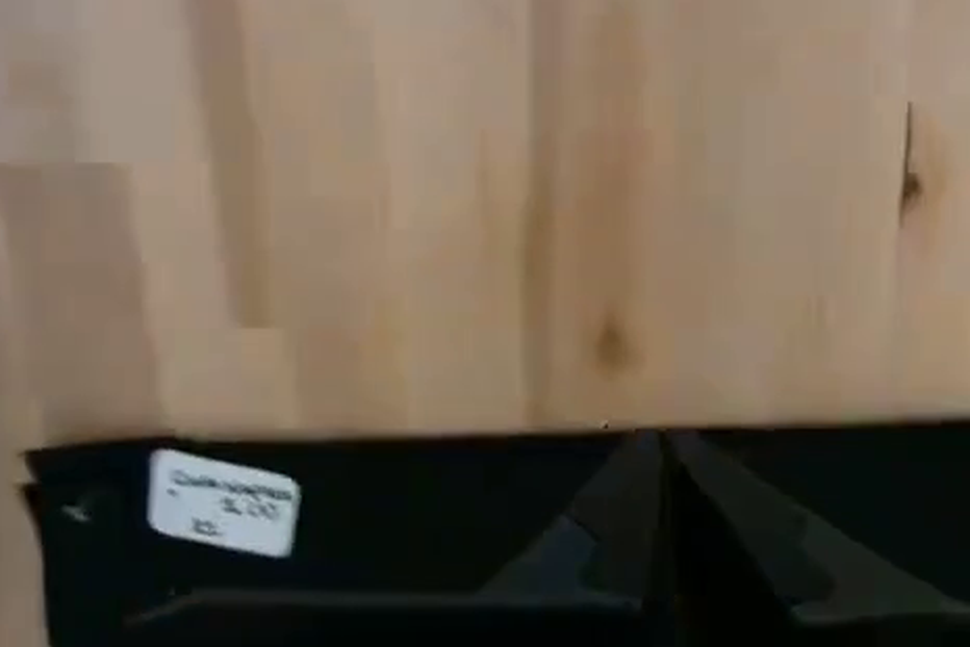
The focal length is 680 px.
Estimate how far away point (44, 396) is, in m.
0.237
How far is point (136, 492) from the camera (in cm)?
24.8
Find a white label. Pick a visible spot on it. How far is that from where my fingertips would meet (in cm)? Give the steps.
Where the fingertips would meet: at (643, 461), depth ≈ 11.0 cm
White label: at (223, 502), depth ≈ 25.1 cm
Ahead = object depth - fingertip depth = 25.1 - 11.0 = 14.1 cm
Right of the fingertips ≈ -14.4 cm
Down from the fingertips ≈ 4.0 cm
Distance = √(ahead² + right² + down²) = √(14.1² + (-14.4)² + 4.0²) = 20.5 cm
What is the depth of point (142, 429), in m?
0.242
